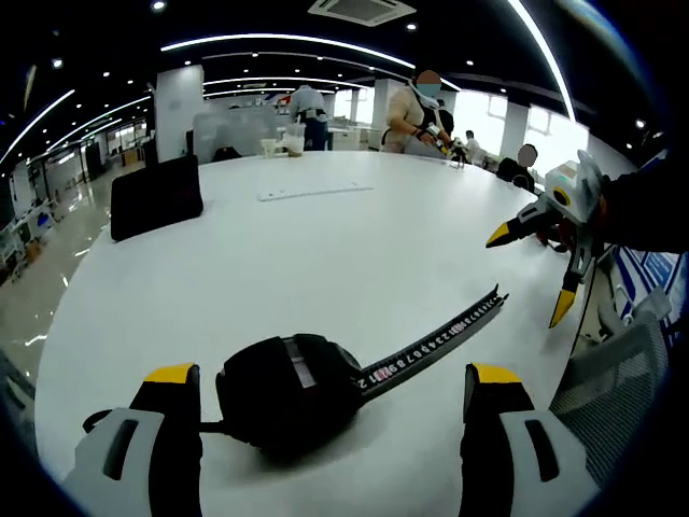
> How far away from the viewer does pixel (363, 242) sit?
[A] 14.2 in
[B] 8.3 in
A
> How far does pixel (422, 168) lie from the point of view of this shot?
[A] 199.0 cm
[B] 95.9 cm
B
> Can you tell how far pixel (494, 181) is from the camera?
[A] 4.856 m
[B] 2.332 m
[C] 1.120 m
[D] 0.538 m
C
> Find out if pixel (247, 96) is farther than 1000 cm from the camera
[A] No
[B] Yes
A
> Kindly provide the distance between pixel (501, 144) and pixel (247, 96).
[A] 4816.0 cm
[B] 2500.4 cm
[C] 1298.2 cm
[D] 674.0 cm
D
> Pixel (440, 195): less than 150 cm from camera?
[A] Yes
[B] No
A
